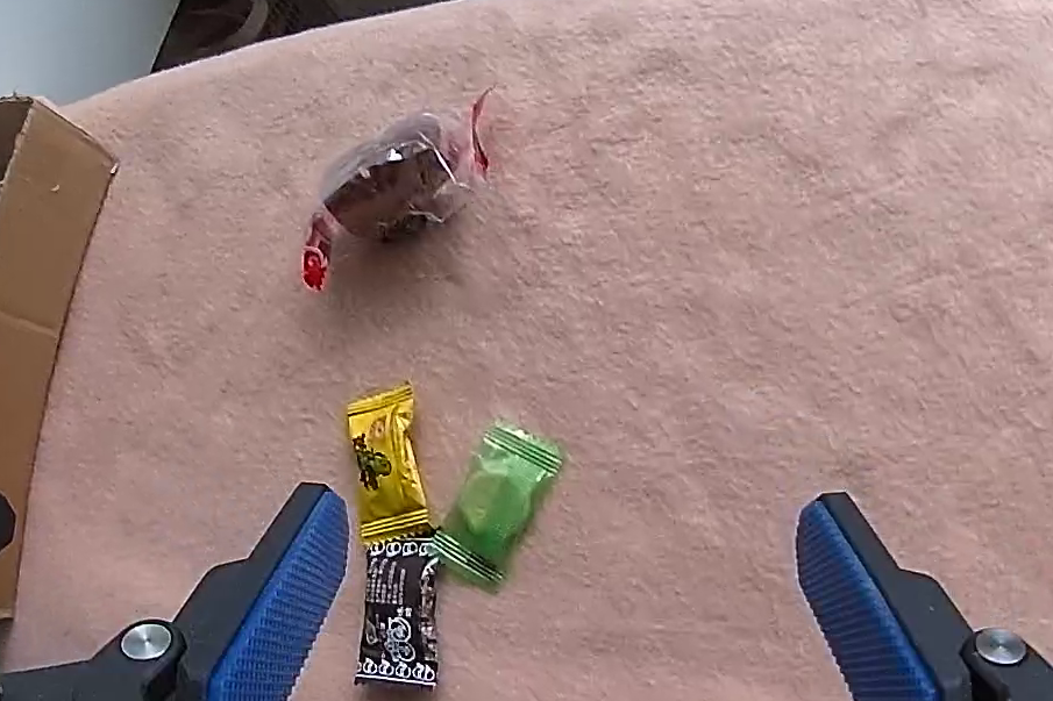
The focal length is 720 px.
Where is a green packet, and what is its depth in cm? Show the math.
Pixel: (513, 470)
Opposite edges: (461, 486), (529, 521)
Span in pixels = sqrt((529 - 461)^2 + (521 - 486)^2) = 76 px
Actual span: about 2.3 cm
Distance = focal length * actual span / span in pixels = 720 * 2.3 / 76 = 21.8 cm
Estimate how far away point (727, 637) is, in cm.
17.4
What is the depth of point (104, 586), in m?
0.24
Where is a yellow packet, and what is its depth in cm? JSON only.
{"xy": [390, 496], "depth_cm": 20.8}
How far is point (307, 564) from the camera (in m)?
0.10
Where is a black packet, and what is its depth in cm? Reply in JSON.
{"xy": [397, 649], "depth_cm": 19.2}
